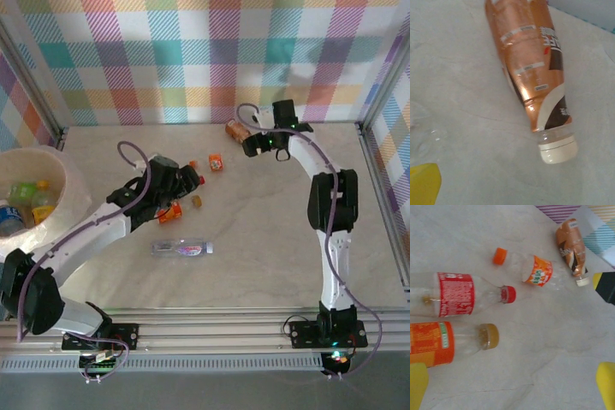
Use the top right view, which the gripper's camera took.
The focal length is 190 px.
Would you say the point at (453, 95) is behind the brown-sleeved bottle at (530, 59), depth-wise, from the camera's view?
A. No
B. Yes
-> B
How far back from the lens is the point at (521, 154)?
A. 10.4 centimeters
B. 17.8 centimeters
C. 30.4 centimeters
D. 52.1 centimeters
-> B
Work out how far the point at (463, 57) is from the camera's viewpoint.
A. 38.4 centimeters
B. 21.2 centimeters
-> B
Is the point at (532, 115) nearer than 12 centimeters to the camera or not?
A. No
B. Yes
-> A
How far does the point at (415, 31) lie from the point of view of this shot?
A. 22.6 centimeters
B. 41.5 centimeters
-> A
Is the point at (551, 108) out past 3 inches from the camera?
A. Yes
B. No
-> A
